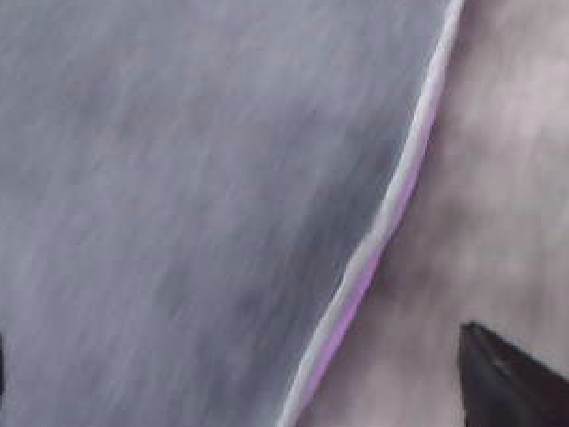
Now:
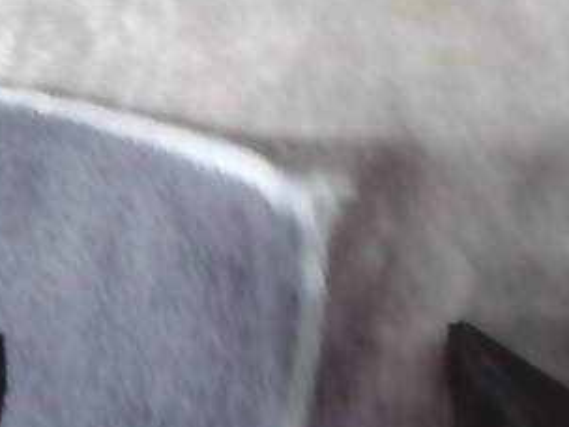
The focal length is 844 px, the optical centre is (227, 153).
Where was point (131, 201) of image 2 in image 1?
out of view
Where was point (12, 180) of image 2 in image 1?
out of view
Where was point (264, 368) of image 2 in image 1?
out of view
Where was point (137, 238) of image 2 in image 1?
out of view
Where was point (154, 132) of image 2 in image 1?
out of view
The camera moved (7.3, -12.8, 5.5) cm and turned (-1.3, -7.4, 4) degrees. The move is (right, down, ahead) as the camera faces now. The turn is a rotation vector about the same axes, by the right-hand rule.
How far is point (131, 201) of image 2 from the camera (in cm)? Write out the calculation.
Match in image 1: out of view, so can't triangulate
Estimated depth ≈ 19.0 cm
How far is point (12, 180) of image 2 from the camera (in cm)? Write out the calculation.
Match in image 1: out of view, so can't triangulate
Estimated depth ≈ 23.0 cm
